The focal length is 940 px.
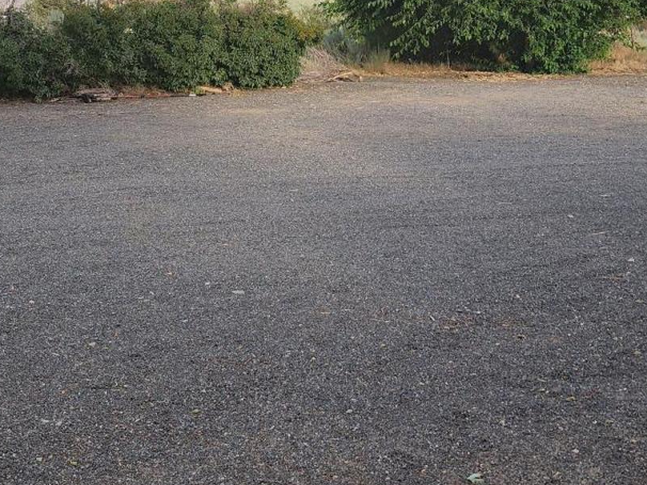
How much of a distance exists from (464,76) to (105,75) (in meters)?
6.32

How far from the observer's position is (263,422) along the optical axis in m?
3.53

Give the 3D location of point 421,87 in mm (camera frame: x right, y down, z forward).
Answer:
(1511, -2434, 14627)

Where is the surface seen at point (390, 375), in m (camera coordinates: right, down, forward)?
(0.26, 0.53, 3.97)

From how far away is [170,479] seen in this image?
3.13 metres

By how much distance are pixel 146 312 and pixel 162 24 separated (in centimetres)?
948

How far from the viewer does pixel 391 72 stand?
16379 millimetres

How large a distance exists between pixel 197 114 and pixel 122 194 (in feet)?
14.8

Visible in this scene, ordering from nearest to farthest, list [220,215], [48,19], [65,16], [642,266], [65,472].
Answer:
[65,472], [642,266], [220,215], [65,16], [48,19]

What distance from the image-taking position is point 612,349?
14.1 feet

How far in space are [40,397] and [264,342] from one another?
1.06 m

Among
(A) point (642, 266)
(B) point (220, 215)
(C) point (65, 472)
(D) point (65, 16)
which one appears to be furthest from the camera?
(D) point (65, 16)

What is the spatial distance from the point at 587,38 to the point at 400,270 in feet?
41.2

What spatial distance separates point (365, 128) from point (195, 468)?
7789mm

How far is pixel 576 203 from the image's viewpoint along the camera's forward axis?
701cm

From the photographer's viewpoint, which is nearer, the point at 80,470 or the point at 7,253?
the point at 80,470

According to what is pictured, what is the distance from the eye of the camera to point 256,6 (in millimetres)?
15225

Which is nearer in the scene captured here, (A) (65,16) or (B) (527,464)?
(B) (527,464)

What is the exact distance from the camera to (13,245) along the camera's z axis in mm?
5726

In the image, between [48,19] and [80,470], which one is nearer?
[80,470]

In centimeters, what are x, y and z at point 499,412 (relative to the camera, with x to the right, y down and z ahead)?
(64, 62, 366)

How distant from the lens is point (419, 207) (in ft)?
22.6

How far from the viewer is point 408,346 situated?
14.0ft
